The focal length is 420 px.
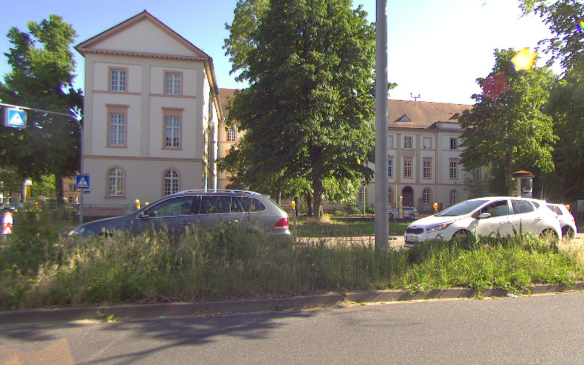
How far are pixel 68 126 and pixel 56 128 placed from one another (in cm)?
87

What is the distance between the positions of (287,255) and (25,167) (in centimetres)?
3760

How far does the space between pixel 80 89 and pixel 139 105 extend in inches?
417

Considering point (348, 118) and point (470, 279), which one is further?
point (348, 118)

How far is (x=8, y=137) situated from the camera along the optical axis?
33.0 metres

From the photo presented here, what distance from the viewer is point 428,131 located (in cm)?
6305

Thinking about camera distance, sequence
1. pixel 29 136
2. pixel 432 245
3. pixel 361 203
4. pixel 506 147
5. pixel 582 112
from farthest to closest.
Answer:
pixel 361 203 → pixel 582 112 → pixel 29 136 → pixel 506 147 → pixel 432 245

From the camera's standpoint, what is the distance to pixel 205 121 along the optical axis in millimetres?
39788

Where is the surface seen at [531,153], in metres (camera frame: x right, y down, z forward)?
(16.82, -1.98, 28.41)

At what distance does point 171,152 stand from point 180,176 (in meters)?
1.90

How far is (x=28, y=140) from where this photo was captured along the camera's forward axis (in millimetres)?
31722

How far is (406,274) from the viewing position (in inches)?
252

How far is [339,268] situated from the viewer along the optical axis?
647 cm

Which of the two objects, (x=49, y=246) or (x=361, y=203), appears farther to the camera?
(x=361, y=203)

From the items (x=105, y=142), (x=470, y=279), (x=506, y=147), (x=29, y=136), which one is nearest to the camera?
(x=470, y=279)

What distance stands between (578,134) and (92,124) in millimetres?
41718

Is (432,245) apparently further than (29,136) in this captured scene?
No

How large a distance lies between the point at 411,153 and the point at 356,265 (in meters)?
58.8

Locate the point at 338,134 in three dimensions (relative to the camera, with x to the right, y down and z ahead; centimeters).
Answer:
(269, -261, 2389)

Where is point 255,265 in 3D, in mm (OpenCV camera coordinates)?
(-504, 1120, 5951)

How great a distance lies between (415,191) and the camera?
62.5m

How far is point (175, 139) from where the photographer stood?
40.0 meters

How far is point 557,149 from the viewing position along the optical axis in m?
40.1
